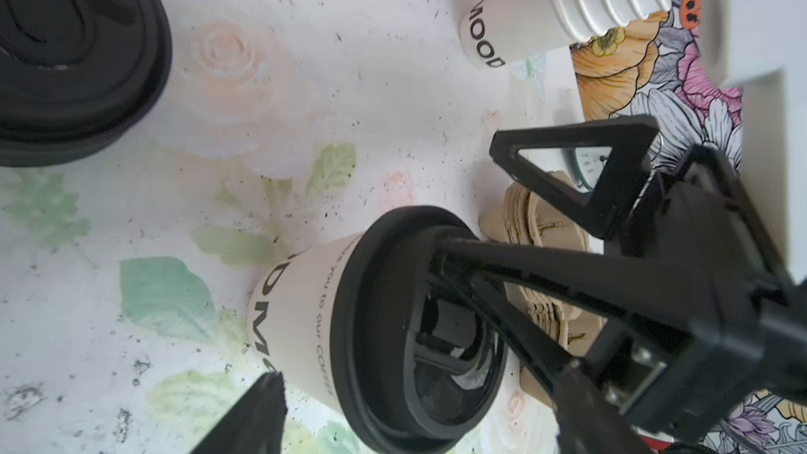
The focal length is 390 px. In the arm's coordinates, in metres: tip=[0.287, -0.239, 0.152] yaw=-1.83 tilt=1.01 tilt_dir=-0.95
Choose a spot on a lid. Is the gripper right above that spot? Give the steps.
Lid: pixel (419, 380)
Where the gripper would land: (323, 367)
Error right in the picture: about 0.026 m
Error up in the picture: about -0.005 m
Picture right, in the arm's axes = (cos(yaw), sin(yaw)) = (cos(-1.83), sin(-1.83)) = (-0.256, -0.967)
Picture up, in the arm's axes = (-sin(yaw), cos(yaw)) = (0.967, -0.256)
Move = error right * picture right + error up * picture up = 0.026 * (-0.256, -0.967) + (-0.005) * (0.967, -0.256) = (-0.011, -0.024) m
Goal = tip + move = (0.287, -0.239) + (-0.011, -0.024) = (0.276, -0.263) m
Distance to move = sqrt((-0.011)^2 + (-0.024)^2) = 0.026 m
Lined up (within 0.02 m)? 0.026 >= 0.02, so no
